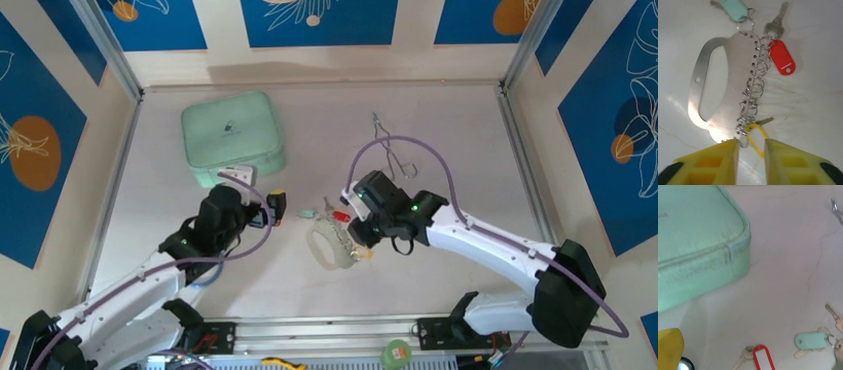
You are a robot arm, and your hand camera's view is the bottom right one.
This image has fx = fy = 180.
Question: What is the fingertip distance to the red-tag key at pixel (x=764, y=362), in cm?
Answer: 16.3 centimeters.

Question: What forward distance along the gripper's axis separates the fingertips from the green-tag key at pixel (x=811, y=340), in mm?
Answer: 120 millimeters.

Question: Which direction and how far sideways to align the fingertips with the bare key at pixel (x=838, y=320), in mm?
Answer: 111 millimeters to the right.

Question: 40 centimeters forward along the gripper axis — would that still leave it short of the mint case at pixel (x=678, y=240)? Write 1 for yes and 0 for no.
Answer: 0

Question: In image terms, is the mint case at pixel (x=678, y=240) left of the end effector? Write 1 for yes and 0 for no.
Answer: 1

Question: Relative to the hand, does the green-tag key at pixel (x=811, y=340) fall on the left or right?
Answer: Right.

